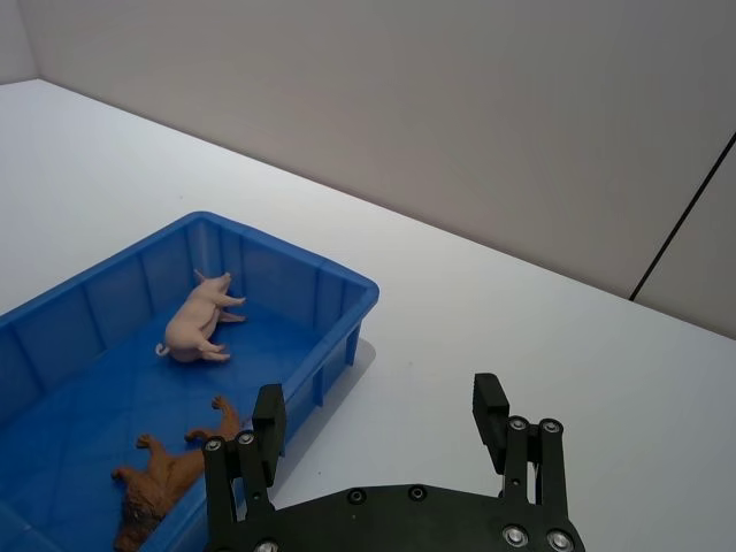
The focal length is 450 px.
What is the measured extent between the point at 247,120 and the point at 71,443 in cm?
47.5

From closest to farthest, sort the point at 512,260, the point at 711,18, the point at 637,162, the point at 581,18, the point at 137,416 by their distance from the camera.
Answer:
the point at 137,416, the point at 711,18, the point at 581,18, the point at 637,162, the point at 512,260

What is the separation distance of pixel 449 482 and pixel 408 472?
28mm

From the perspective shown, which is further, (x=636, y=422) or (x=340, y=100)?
(x=340, y=100)

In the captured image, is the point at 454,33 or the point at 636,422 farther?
the point at 454,33

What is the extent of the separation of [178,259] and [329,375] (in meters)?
0.163

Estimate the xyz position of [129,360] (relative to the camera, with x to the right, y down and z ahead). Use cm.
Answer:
(-18.2, 6.5, 34.5)

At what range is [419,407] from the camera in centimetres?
35.6

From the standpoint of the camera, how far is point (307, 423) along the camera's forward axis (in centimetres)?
33.3

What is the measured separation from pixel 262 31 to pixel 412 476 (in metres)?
0.529

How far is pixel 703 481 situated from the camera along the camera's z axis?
1.085 feet

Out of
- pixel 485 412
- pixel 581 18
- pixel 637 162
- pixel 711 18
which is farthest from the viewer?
pixel 637 162

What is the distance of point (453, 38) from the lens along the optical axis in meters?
0.455

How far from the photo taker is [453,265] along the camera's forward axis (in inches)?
19.94

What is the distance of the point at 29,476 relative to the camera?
0.894ft

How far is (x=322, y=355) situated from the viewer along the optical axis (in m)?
0.285

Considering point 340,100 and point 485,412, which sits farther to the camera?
point 340,100

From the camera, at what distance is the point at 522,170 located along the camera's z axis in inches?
19.16

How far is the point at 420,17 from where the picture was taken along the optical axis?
460 mm

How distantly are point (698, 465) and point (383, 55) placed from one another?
0.479 meters

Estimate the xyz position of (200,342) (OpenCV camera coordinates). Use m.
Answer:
(-0.122, 0.049, 0.333)

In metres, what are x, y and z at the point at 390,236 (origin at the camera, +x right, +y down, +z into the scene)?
(0.028, -0.047, 0.535)

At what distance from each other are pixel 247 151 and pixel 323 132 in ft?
0.457
